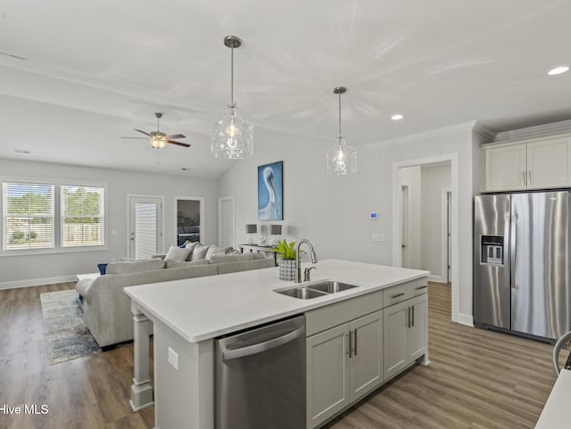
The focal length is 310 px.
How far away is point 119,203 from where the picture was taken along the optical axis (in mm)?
7369

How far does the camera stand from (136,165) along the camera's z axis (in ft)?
23.8

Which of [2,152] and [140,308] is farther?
[2,152]

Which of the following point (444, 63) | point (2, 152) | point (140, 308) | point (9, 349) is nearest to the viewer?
point (140, 308)

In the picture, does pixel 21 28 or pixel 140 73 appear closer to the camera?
pixel 21 28

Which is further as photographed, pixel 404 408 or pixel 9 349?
pixel 9 349

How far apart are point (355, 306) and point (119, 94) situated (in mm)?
3347

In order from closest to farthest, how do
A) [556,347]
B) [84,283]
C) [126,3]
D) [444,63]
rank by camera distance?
1. [556,347]
2. [126,3]
3. [444,63]
4. [84,283]

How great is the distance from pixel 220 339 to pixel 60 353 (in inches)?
109

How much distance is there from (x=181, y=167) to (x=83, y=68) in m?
5.44

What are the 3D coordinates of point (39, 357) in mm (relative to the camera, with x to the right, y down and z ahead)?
(-2510, 1454, 3067)

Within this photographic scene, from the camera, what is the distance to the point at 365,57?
7.81 feet

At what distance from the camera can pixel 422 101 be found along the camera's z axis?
330 centimetres

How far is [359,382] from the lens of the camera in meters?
2.23

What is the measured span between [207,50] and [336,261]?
2575 mm

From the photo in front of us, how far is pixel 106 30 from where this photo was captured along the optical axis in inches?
78.9

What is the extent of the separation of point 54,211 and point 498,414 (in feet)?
26.1

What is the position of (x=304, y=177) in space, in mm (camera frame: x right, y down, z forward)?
(396, -779, 6442)

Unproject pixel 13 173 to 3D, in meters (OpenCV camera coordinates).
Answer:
(-5.50, -0.83, 6.06)

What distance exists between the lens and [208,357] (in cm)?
147

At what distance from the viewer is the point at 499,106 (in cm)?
345

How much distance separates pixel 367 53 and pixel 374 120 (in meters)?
1.71

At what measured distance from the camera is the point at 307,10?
183cm
